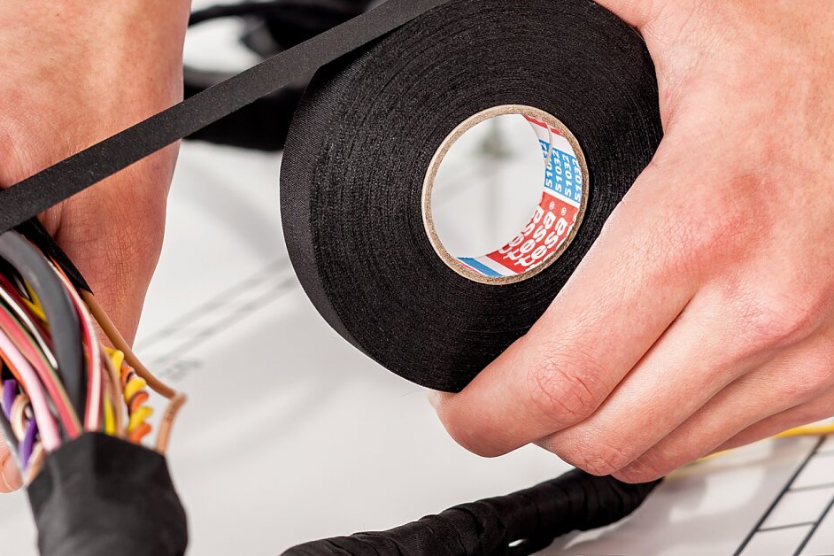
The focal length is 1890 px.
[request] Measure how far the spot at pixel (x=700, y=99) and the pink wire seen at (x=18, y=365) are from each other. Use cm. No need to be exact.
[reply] 16 centimeters
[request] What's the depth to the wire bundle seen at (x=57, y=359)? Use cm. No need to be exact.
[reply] 34 centimeters
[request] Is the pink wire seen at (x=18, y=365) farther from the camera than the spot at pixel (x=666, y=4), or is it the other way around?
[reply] the spot at pixel (x=666, y=4)
